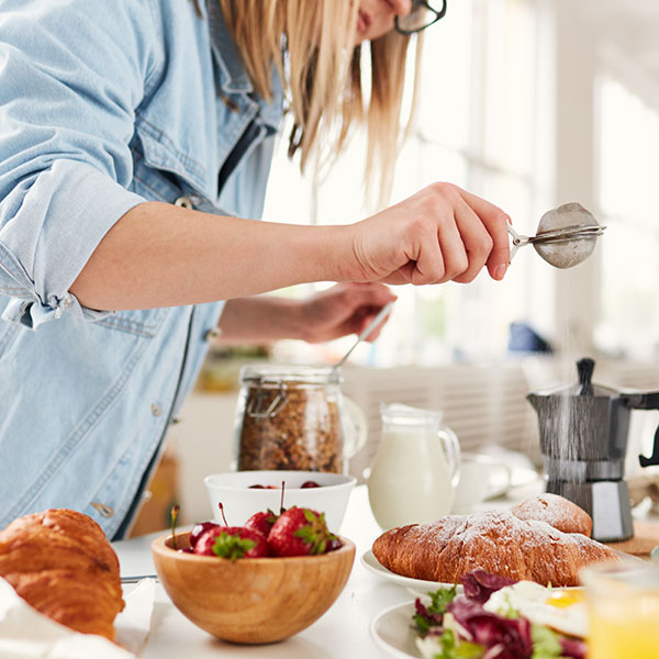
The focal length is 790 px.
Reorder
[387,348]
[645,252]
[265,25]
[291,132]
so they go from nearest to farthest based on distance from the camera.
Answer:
[265,25]
[291,132]
[387,348]
[645,252]

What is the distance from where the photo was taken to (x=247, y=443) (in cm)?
108

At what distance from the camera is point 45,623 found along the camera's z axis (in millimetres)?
519

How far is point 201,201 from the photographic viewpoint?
1.08 m

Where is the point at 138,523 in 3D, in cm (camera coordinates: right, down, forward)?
(-79, 81, 328)

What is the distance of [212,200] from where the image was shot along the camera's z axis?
1.08 meters

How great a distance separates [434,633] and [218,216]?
43cm

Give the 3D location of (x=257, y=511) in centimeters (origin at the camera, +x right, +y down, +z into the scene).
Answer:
(-8, 19, 84)

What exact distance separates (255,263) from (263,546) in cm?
28

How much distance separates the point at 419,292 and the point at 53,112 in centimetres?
404

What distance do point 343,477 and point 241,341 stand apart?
0.69 metres

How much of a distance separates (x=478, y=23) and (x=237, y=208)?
4.49 meters

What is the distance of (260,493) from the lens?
84 centimetres

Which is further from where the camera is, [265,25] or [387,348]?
[387,348]

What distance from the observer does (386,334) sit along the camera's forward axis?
4.44 meters

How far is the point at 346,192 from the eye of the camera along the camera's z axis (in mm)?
4023

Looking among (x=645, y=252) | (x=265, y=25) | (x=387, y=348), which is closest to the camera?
(x=265, y=25)

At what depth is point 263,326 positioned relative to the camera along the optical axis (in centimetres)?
149

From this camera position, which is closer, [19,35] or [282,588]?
[282,588]

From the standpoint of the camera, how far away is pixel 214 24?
3.68 ft

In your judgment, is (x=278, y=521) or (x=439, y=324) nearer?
(x=278, y=521)

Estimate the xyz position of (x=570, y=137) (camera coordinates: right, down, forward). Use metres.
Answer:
(1.93, -1.53, 6.29)

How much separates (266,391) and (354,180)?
3050 mm
